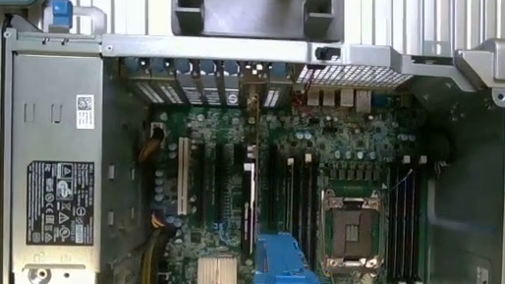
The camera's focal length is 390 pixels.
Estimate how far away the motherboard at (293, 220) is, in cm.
45.8
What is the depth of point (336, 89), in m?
0.43
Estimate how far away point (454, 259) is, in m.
0.41
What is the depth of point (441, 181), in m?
0.44
